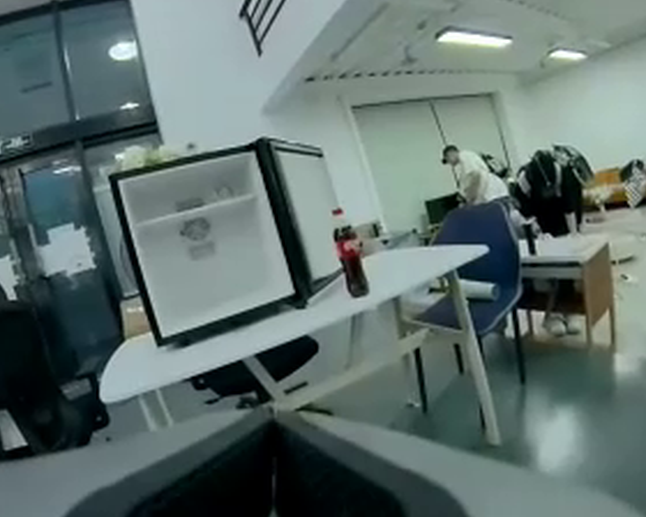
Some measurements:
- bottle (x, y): column 351, row 264
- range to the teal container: not in frame
